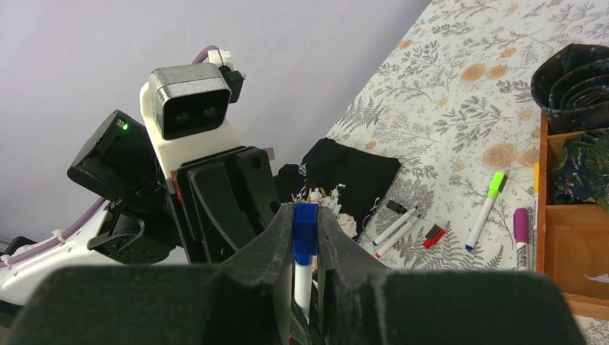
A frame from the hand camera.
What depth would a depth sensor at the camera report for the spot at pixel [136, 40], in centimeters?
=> 55.6 cm
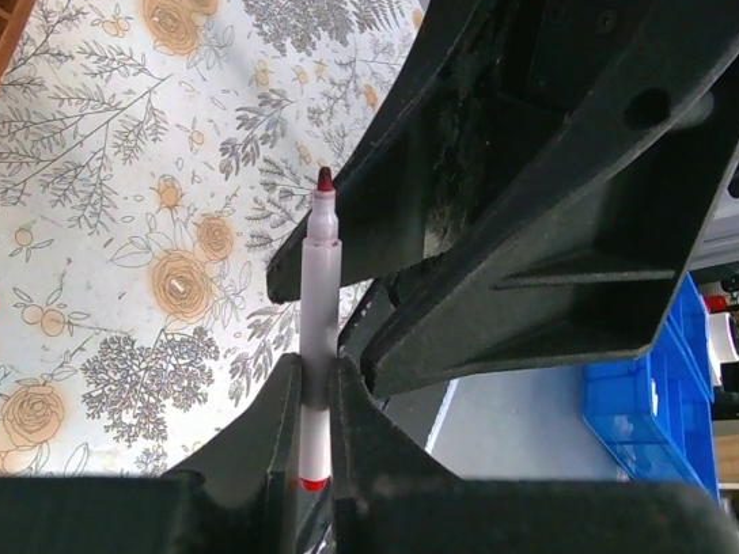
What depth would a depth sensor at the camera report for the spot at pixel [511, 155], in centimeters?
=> 17.9 cm
